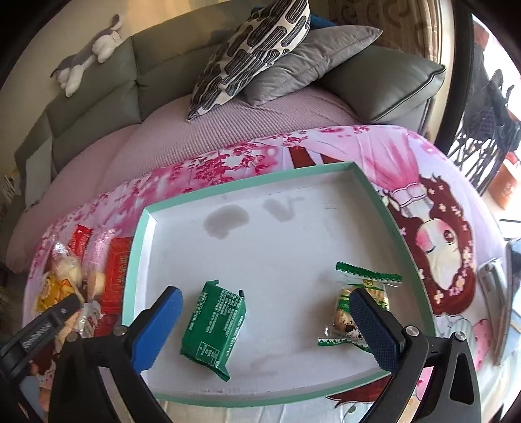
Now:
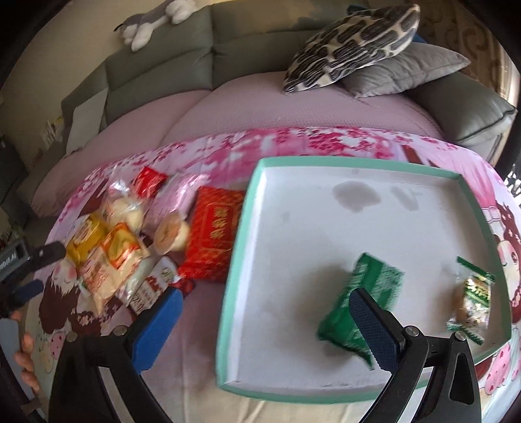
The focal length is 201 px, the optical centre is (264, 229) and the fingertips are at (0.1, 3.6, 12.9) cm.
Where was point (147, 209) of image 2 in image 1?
[81, 264]
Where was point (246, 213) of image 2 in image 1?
[132, 260]
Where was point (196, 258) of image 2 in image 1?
[109, 299]
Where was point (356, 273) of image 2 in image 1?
[199, 301]
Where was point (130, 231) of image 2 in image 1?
[70, 285]
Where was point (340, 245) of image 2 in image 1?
[204, 273]
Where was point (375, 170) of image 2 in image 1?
[243, 189]
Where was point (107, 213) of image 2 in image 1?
[55, 272]
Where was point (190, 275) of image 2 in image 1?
[108, 312]
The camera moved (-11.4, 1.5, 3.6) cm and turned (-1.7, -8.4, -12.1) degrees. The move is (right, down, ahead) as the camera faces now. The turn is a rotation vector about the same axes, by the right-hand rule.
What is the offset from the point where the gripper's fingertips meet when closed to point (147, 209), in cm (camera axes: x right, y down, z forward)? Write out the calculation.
Same point in image 1: (81, 264)
Lens distortion: too large to triangulate
Estimated depth ≈ 21.5 cm
Right of the camera ≈ -14.3 cm
Down from the camera ≈ -2.5 cm
Offset = (right, down, depth) − fingertips = (-14.3, -2.5, 21.5) − (0.1, 3.6, 12.9) = (-14.4, -6.1, 8.6) cm
Between the fingers? no
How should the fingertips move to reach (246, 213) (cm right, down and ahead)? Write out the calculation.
Same point in image 1: (132, 260)
Lens distortion: too large to triangulate
Estimated depth ≈ 18.6 cm
Right of the camera = (x − centre x) × depth ÷ focal length = (246 − 264) × 18.6 ÷ 201 = -1.7 cm
Down from the camera = (y − centre y) × depth ÷ focal length = (213 − 229) × 18.6 ÷ 201 = -1.5 cm
Offset = (right, down, depth) − fingertips = (-1.7, -1.5, 18.6) − (0.1, 3.6, 12.9) = (-1.8, -5.1, 5.7) cm
Between the fingers? no
